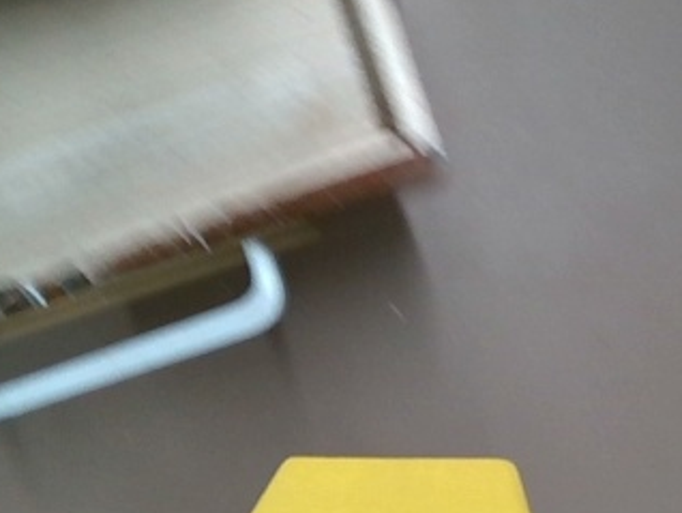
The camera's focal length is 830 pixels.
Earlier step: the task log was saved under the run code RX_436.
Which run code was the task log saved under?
Run code RX_436
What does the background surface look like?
It is a plain, grey-brown surface.
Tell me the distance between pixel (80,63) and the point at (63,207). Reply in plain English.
They're about 6.5cm apart.
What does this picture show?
A blurry close-up shows a pale, wood-edged object with a light bar-shaped handle against a plain grey-brown background, with a yellow piece at the bottom edge.
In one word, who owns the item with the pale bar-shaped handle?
Unknown
